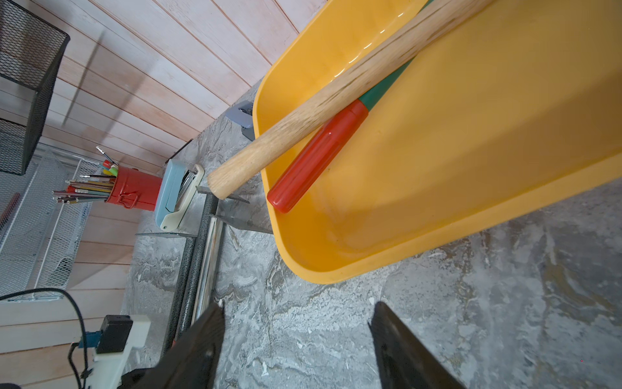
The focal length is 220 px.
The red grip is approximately 1 inch in width.
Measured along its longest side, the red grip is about 4 inches.
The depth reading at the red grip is 7 inches.
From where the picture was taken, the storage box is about 7 inches away.
